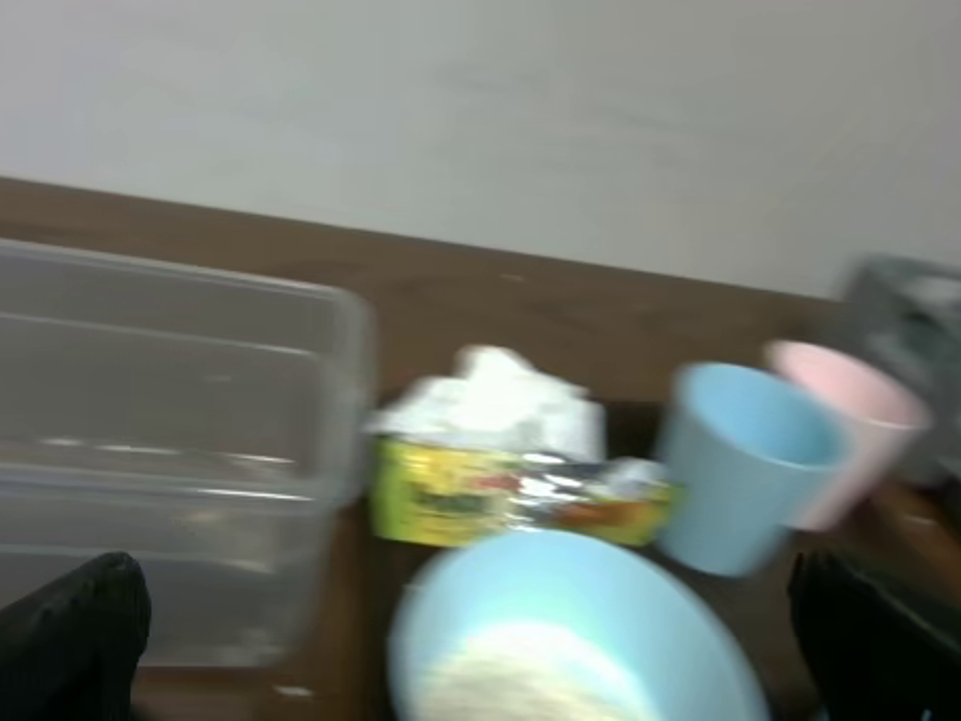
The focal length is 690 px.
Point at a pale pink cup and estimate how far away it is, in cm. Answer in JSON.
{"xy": [856, 383], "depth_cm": 37.7}
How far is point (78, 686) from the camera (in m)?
0.081
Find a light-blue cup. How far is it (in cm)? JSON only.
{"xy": [768, 478], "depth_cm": 28.5}
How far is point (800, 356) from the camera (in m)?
0.380
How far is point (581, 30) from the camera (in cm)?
54.3
